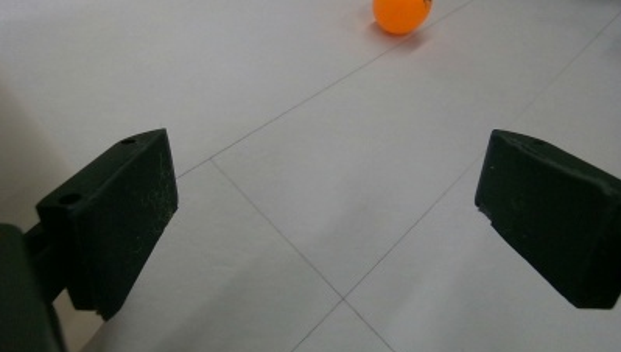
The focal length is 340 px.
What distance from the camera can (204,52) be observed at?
0.219m

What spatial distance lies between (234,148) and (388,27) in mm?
144

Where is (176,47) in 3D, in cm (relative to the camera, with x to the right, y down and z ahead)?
(-8.8, -8.4, 21.9)

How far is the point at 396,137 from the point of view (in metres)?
0.189

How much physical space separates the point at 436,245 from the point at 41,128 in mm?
205

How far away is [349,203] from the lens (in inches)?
6.35

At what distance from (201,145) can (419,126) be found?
12.2 cm

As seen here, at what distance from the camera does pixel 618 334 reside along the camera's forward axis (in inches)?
5.38

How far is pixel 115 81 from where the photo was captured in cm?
19.6

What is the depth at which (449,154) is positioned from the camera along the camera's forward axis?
0.185m

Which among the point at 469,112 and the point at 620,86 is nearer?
the point at 469,112

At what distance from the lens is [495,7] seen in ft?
0.943

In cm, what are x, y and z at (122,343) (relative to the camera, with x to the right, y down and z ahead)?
(-6.7, 6.0, 11.9)

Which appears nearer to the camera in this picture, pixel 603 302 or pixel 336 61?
pixel 603 302

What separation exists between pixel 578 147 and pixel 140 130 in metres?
0.246

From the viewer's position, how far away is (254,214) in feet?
0.504

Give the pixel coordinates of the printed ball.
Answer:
(402, 8)

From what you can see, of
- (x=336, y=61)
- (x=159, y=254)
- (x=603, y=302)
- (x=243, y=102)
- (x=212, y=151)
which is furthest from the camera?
(x=336, y=61)
